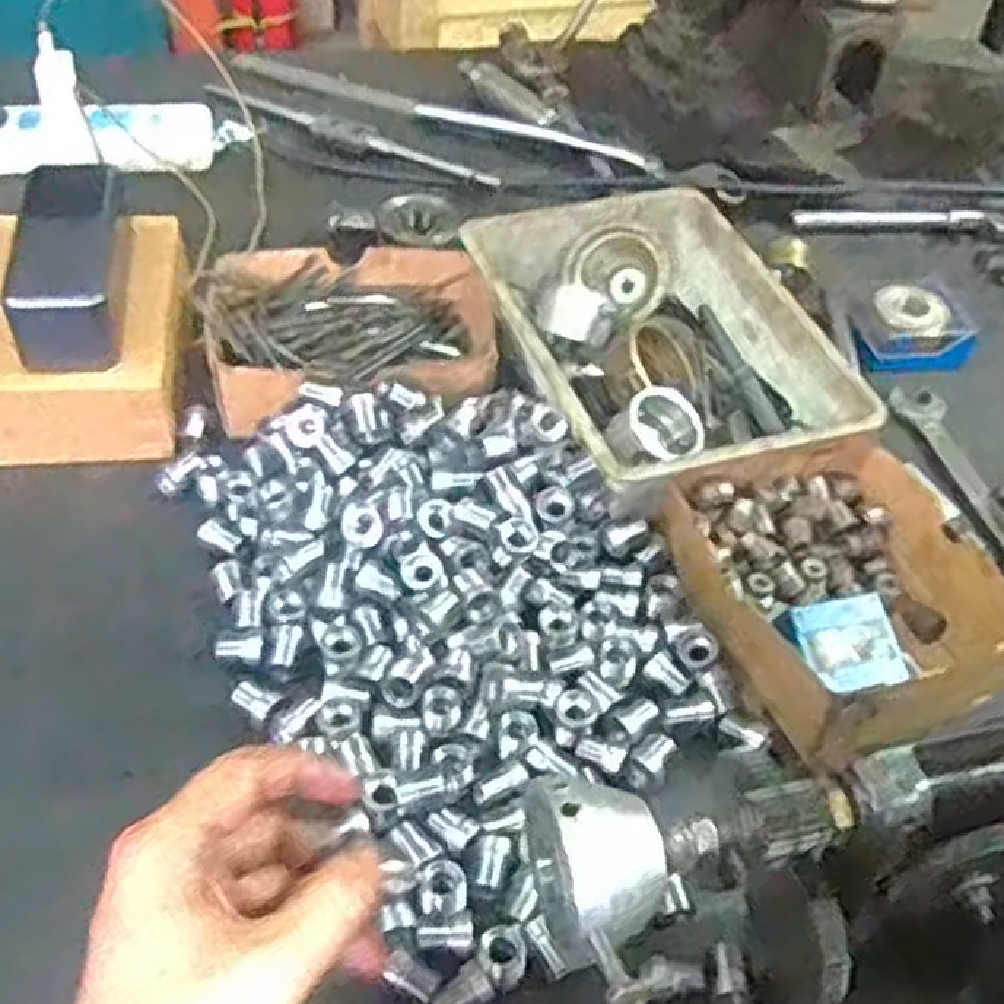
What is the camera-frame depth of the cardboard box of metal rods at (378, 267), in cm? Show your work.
Edges: (204, 350), (492, 298)
Actual span across the line of sight ≈ 18.3 cm
Span in the image = √((492 − 204)² + (350 − 298)²) = 293 px
Focal length ≈ 1130 px
Distance from the camera = focal length × actual span ÷ span in the image = 1130 × 18.3 ÷ 293 = 70.6 cm
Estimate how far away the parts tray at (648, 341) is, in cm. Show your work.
Edges: (462, 228), (884, 419)
Actual span across the line of sight ≈ 28.4 cm
Span in the image = √((884 − 462)² + (419 − 228)²) = 463 px
Distance from the camera = focal length × actual span ÷ span in the image = 1130 × 28.4 ÷ 463 = 69.3 cm
